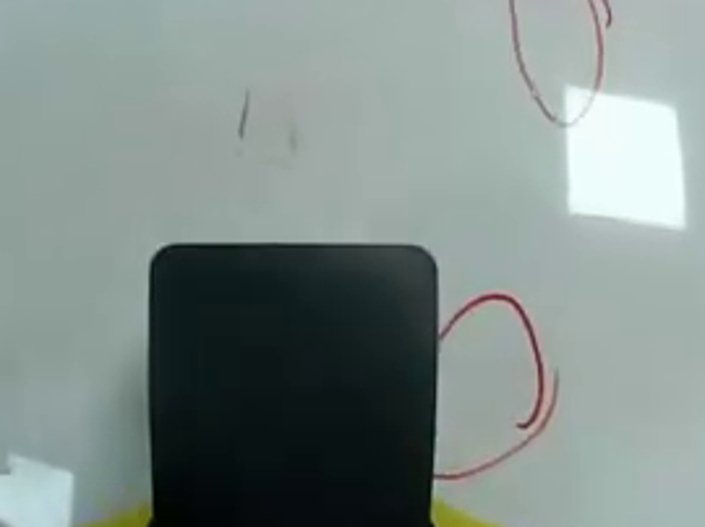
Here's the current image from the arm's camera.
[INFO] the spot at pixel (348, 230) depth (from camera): 17 cm.
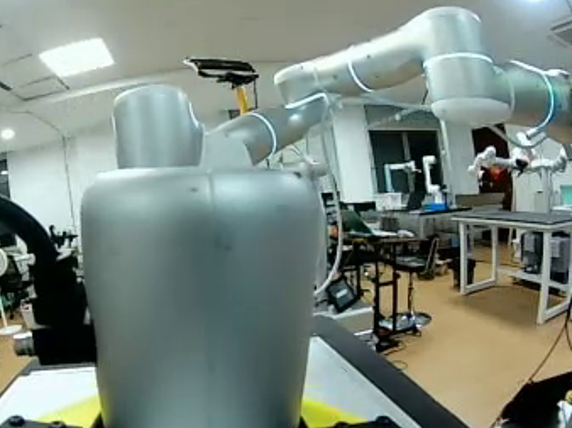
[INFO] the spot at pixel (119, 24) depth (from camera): 242 cm.
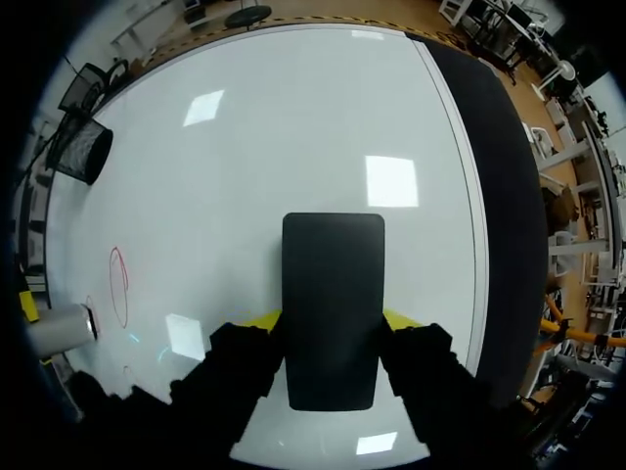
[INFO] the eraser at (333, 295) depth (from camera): 9 cm.
